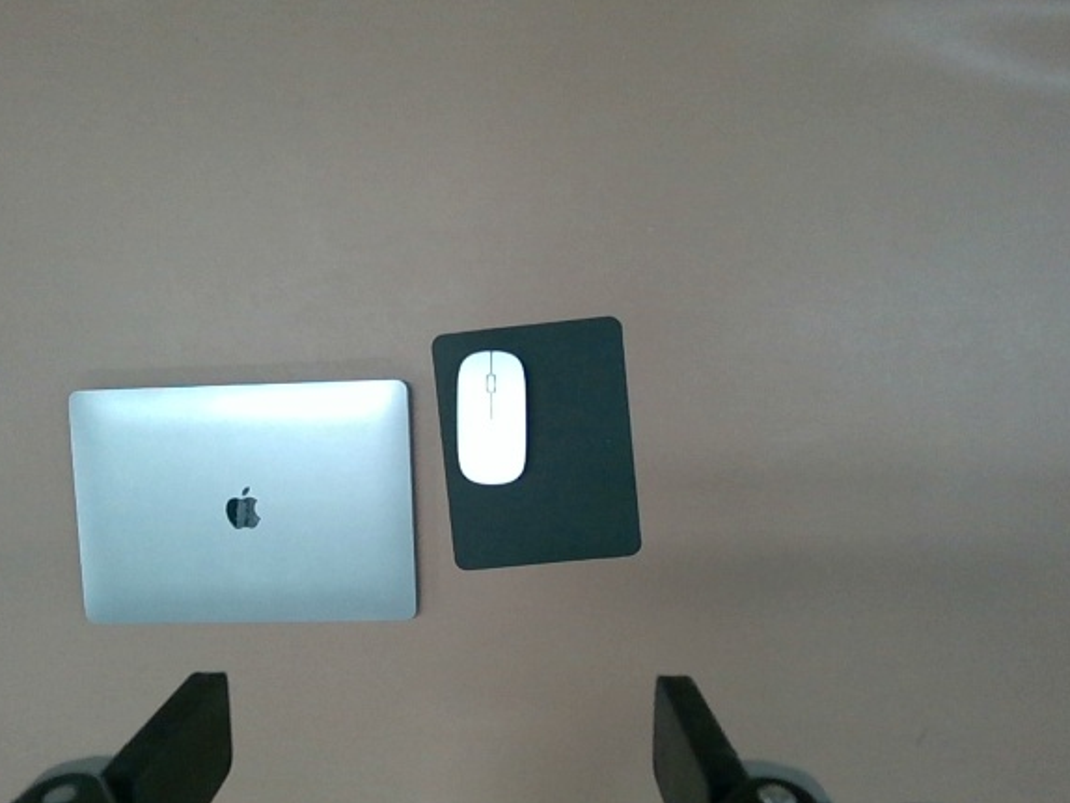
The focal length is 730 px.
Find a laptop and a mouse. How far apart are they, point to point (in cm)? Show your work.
Laptop: pixel (233, 502), depth ≈ 63.9 cm
Mouse: pixel (491, 381), depth ≈ 62.1 cm
Gap across the image ≈ 25.1 cm
Depth gap = 63.9 - 62.1 = 1.8 cm
Straight-line distance = √(gap across the image² + depth gap²) = √(25.1² + 1.8²) = 25.2 cm
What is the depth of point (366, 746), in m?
0.658
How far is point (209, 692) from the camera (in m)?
0.141
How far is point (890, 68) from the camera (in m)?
0.597
